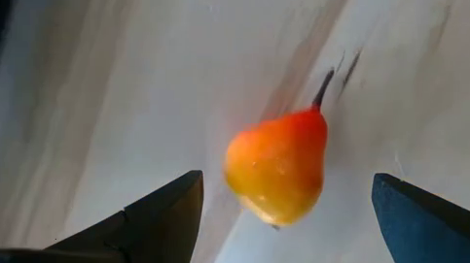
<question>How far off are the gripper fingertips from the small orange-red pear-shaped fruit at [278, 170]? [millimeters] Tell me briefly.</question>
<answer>The small orange-red pear-shaped fruit at [278, 170] sits 25 mm from the gripper's fingertips.</answer>
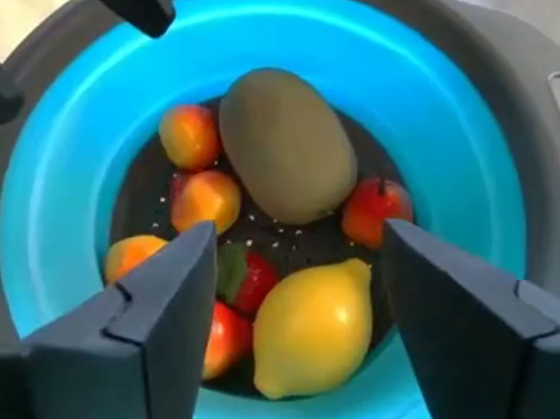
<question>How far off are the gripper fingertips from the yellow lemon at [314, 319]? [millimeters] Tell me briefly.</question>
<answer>The yellow lemon at [314, 319] sits 79 mm from the gripper's fingertips.</answer>
